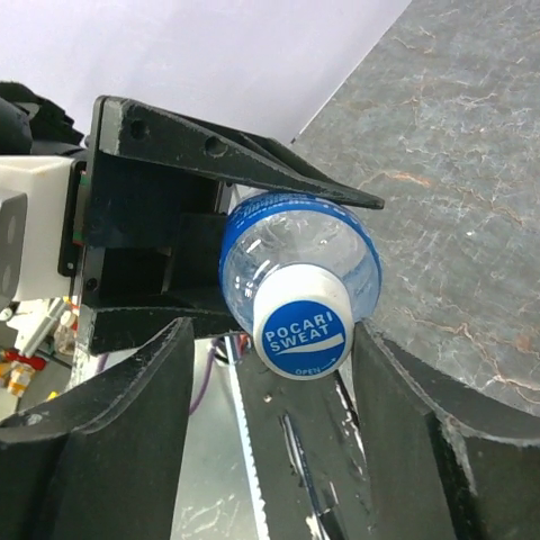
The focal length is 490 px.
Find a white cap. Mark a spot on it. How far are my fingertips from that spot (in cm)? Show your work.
Where the fingertips would meet: at (272, 326), depth: about 15.0 cm
White cap: at (302, 298), depth: about 13.3 cm
Ahead = object depth - fingertip depth = 13.3 - 15.0 = -1.7 cm
Right of the fingertips: about 0.8 cm
Down from the fingertips: about -0.9 cm
Distance = sqrt(ahead^2 + right^2 + down^2) = sqrt((-1.7)^2 + 0.8^2 + (-0.9)^2) = 2.1 cm
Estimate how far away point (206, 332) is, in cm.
22.2
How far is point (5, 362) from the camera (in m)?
4.601
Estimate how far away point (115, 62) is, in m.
0.664
